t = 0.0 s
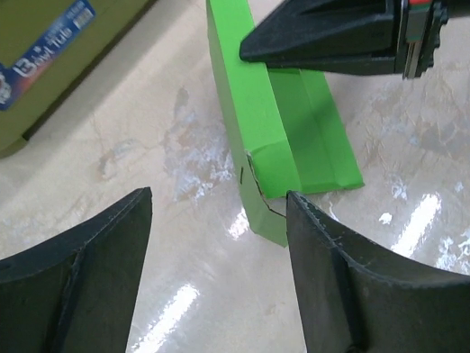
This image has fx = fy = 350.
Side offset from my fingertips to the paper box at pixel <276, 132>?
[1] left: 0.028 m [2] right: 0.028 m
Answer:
[2] right: 0.028 m
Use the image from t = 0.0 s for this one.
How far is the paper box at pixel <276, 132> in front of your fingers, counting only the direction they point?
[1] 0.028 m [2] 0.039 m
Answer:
[2] 0.039 m
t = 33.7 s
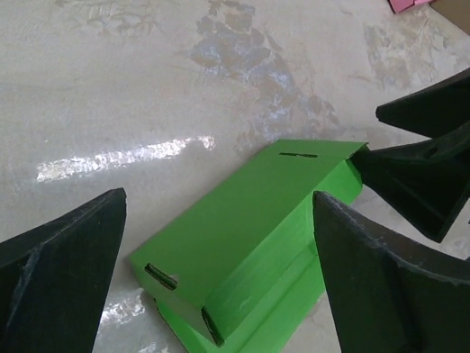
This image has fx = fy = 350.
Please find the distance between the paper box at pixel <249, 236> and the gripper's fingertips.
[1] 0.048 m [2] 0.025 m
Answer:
[1] 0.048 m
